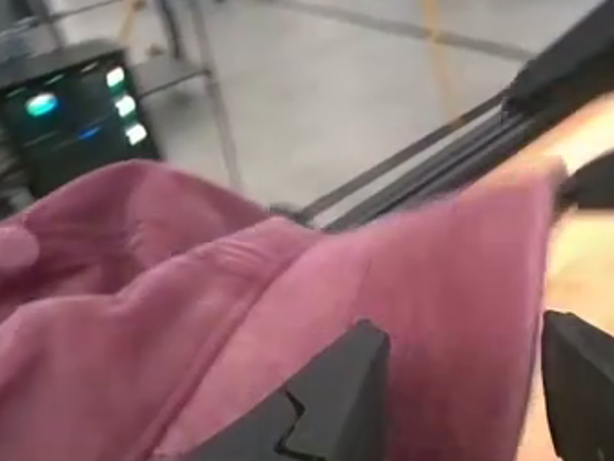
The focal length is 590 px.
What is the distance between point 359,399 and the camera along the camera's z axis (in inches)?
2.94

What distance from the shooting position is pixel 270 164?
91.14 inches

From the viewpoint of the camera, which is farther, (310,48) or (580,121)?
(310,48)

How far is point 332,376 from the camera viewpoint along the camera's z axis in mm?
79

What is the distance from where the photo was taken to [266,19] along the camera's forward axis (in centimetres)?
376.2

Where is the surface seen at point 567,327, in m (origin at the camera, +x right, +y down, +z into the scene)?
(0.042, 0.016, 0.091)

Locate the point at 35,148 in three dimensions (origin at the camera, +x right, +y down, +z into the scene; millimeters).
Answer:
(-877, -271, 2104)

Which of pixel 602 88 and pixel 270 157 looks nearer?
pixel 602 88

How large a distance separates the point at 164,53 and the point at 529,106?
122.90 inches

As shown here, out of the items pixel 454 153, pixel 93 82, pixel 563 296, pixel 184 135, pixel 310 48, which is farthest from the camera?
pixel 310 48

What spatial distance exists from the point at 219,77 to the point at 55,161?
3.781 ft

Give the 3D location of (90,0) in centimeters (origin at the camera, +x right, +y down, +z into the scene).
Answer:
(-94.3, -101.9, 278.7)

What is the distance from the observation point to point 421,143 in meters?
2.262

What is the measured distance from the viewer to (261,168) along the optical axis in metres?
2.299

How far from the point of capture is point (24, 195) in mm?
2178

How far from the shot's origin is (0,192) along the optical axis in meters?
2.200

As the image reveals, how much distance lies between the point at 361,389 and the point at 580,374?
0.033 meters

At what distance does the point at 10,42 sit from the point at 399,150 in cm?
135.3

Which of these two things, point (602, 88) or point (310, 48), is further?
point (310, 48)

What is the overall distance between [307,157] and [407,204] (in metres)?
1.894

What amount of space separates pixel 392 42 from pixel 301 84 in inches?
25.86

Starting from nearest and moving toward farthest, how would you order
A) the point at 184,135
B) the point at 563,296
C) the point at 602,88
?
the point at 602,88, the point at 563,296, the point at 184,135

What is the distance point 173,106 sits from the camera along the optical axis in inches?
112.68
